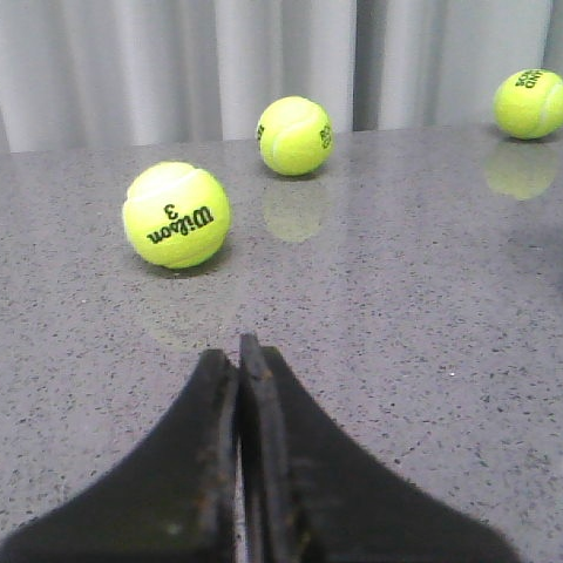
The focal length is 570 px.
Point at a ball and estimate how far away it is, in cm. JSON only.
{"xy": [177, 208], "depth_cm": 33.9}
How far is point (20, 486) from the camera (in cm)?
22.7
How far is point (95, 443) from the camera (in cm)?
24.4
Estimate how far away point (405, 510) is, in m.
0.07
